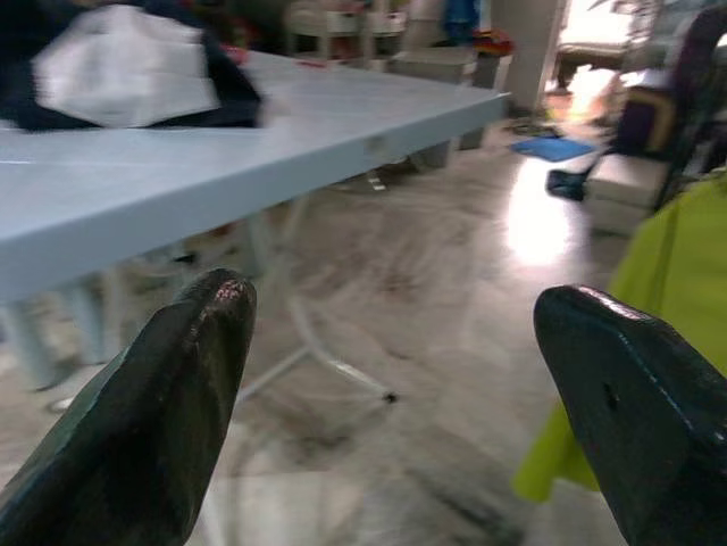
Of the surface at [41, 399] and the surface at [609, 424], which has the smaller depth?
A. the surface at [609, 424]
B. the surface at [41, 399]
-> A
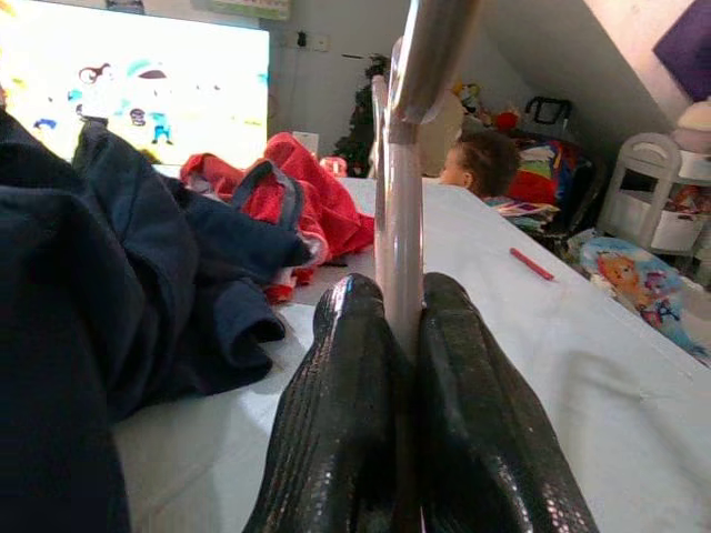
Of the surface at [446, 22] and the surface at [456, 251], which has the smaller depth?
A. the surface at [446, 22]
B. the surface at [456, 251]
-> A
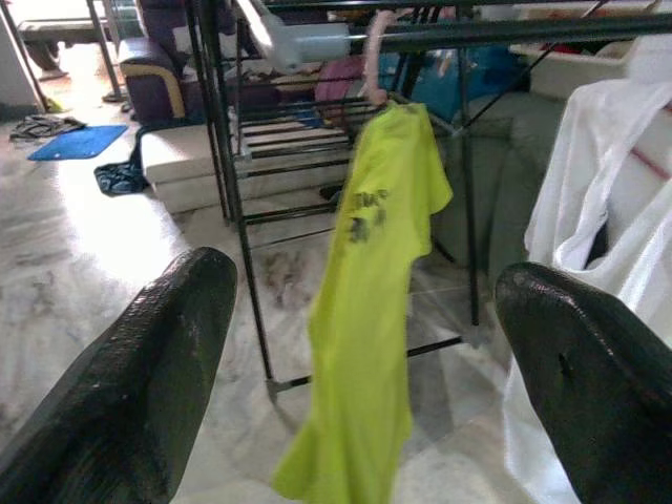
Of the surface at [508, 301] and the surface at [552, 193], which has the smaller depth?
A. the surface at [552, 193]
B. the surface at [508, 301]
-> B
